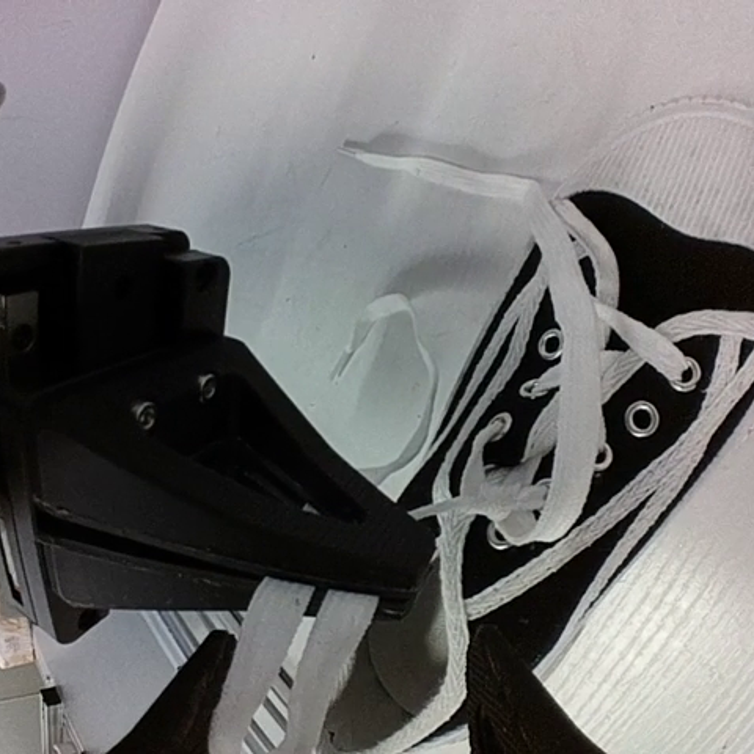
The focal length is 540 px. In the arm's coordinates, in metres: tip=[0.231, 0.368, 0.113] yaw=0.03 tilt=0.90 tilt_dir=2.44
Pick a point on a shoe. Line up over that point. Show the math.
Shoe: pixel (646, 330)
Spot straight below the gripper: (366, 649)
Error right in the picture ~ 0.037 m
Error up in the picture ~ 0.065 m
Picture right, in the arm's axes = (cos(yaw), sin(yaw)) = (cos(0.03), sin(0.03)) = (1.000, 0.030)
Picture up, in the arm's axes = (-sin(yaw), cos(yaw)) = (-0.030, 1.000)
Move = error right * picture right + error up * picture up = 0.037 * (1.000, 0.030) + 0.065 * (-0.030, 1.000) = (0.035, 0.066) m
New position = tip + move = (0.231, 0.368) + (0.035, 0.066) = (0.266, 0.434) m
Distance to move = sqrt(0.035**2 + 0.066**2) = 0.075 m
Lined up before moving (within 0.02 m)? 0.075 >= 0.02, so no
